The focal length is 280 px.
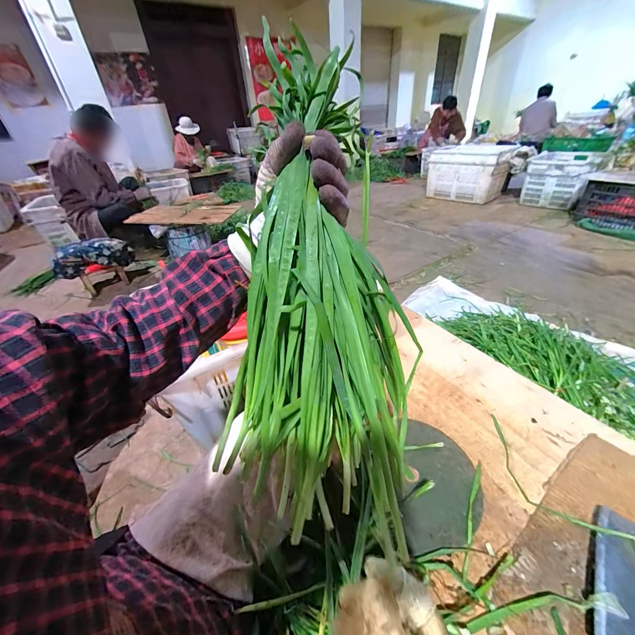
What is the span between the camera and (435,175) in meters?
2.28

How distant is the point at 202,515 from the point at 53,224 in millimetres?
2343

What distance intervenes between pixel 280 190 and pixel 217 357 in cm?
42.7

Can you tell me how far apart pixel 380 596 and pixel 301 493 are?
82 mm

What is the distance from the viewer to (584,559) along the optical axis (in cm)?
36.6

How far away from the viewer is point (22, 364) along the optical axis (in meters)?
0.19

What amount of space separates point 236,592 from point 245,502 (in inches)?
3.55

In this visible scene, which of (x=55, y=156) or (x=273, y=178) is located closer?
(x=273, y=178)

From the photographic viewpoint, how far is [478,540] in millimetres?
394

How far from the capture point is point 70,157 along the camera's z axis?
162.3 centimetres

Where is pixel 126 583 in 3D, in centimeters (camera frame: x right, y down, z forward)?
(-18.6, 25.9, 27.4)

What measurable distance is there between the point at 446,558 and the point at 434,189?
2.55m

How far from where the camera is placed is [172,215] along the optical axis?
155.4 centimetres

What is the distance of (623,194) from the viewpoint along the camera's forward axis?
5.021 feet

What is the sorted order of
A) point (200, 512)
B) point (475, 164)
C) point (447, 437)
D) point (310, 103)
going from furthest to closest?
point (475, 164), point (447, 437), point (200, 512), point (310, 103)

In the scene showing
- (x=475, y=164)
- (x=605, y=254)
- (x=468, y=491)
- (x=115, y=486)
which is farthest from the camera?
(x=475, y=164)

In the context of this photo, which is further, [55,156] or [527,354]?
[55,156]

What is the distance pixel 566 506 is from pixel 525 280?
1.17 meters

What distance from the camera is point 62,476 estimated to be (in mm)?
219

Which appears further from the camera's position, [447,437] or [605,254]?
[605,254]

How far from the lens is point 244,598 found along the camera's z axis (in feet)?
1.10

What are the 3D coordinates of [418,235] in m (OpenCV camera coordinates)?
(0.679, -0.554, 1.890)

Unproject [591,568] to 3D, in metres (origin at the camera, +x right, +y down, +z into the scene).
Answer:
(0.347, 0.317, 0.355)
